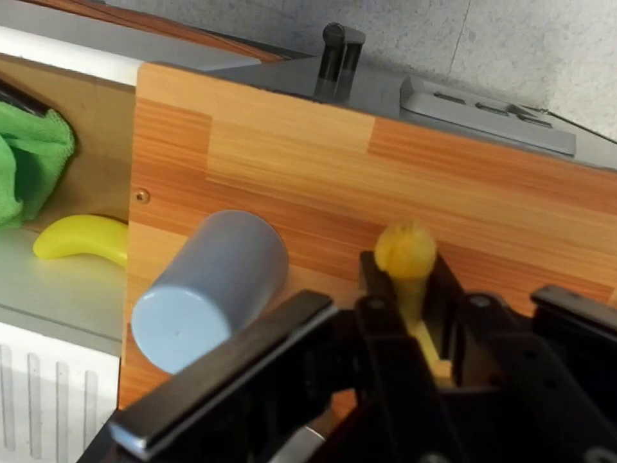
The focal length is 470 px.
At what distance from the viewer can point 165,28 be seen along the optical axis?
0.42 m

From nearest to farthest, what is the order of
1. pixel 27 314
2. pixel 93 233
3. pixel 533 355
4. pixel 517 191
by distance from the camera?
pixel 533 355
pixel 517 191
pixel 27 314
pixel 93 233

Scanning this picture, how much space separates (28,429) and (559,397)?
1.088ft

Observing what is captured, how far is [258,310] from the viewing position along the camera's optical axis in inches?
7.88

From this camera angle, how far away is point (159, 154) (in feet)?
0.73

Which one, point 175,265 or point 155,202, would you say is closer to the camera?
point 175,265

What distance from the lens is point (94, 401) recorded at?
289 millimetres

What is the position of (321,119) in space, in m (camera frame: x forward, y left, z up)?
(0.200, -0.006, 0.047)

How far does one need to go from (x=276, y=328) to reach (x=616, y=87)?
690 mm

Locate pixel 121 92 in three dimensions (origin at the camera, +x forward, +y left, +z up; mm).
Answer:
(307, 119, 89)

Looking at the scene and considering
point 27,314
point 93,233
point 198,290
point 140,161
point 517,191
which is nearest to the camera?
point 198,290

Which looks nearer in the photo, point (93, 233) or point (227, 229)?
point (227, 229)

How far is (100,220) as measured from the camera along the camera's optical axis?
33.8 centimetres

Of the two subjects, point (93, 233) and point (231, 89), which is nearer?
point (231, 89)

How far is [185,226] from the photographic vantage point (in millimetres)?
233

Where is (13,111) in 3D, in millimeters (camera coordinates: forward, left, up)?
(317, 193, 79)

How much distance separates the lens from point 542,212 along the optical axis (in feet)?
0.64

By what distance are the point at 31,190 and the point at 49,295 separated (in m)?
0.08

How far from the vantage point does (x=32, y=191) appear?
340 millimetres

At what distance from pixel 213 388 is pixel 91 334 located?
0.733 feet

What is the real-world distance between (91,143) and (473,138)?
256 millimetres

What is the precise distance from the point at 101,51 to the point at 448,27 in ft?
1.75

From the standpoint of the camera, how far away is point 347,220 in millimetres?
214
